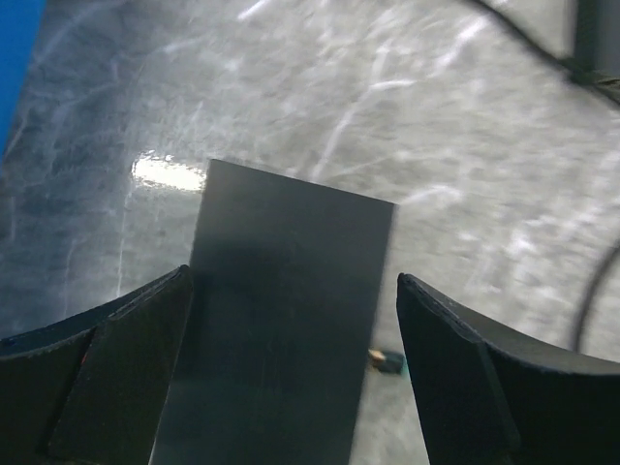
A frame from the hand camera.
Q1. How far does the hand need to go straight ahead to be even with the black slab at pixel (289, 256)? Answer in metres.
A1. 0.03 meters.

